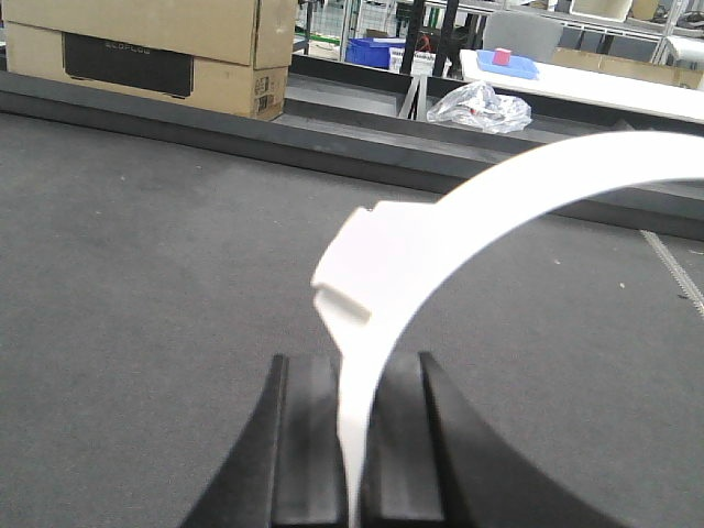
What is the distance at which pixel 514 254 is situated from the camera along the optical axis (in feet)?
2.783

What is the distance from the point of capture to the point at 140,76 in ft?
3.310

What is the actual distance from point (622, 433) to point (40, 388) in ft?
1.843

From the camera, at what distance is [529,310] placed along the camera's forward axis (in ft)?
2.367

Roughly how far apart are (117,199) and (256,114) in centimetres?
33.8

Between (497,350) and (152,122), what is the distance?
753 millimetres

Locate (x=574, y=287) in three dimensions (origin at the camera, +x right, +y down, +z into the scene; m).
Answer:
(0.325, 0.061, 0.788)

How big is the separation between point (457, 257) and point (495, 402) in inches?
20.26

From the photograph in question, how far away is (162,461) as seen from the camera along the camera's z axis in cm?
45.2

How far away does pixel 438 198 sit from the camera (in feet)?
3.176

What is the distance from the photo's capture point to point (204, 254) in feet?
2.404

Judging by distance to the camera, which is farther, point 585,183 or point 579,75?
point 579,75

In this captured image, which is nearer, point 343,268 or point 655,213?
point 343,268

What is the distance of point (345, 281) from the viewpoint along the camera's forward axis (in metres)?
0.111

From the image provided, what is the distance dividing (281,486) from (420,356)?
0.041 m

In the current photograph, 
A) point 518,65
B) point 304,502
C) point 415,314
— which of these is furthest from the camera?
point 518,65

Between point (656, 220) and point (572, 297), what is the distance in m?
0.340

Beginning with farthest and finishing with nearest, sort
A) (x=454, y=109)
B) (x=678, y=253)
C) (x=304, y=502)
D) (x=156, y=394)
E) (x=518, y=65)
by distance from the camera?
(x=518, y=65) → (x=454, y=109) → (x=678, y=253) → (x=156, y=394) → (x=304, y=502)

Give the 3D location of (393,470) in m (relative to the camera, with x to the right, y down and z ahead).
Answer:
(0.007, 0.034, 0.082)

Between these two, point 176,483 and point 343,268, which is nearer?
point 343,268

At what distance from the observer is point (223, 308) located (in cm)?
64.0

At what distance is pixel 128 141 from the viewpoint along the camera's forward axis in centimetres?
102.3

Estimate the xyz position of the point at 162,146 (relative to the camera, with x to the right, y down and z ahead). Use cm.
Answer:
(-34.9, -18.4, 102.4)
